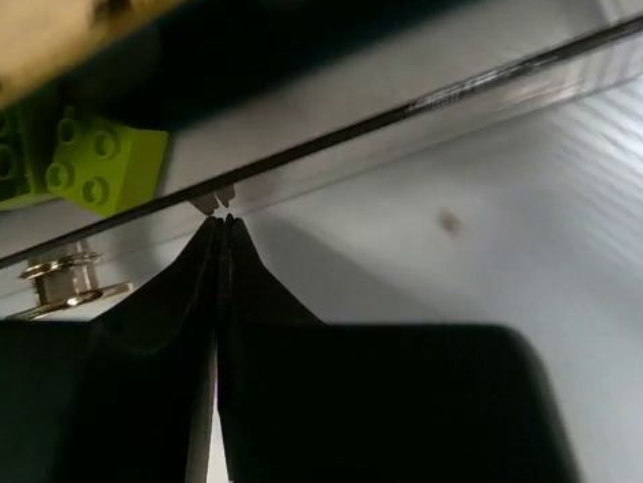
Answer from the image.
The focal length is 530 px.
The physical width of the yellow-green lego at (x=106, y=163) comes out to 4cm.
